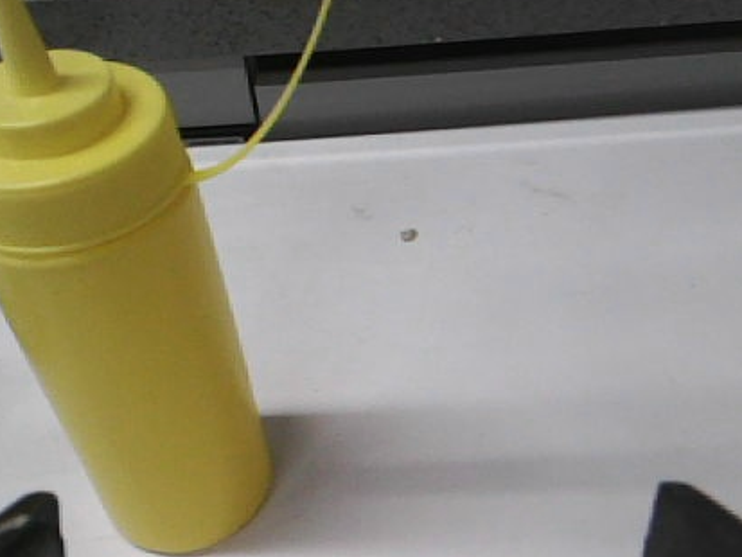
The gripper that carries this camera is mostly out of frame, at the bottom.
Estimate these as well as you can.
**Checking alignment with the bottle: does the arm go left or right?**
Left.

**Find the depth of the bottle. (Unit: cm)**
20.9 centimeters.

